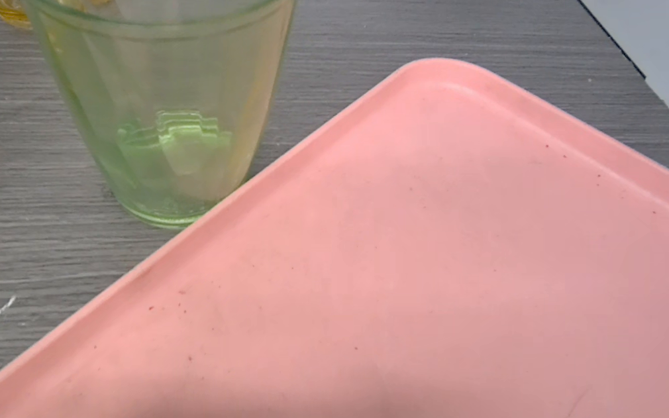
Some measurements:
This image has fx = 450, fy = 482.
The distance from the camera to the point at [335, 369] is 0.155m.
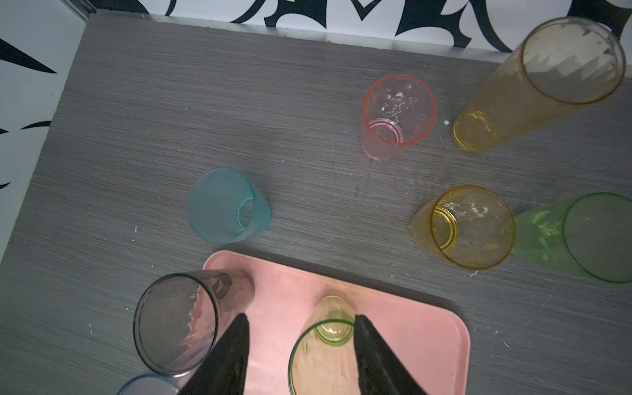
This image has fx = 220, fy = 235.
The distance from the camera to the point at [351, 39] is 0.393m.
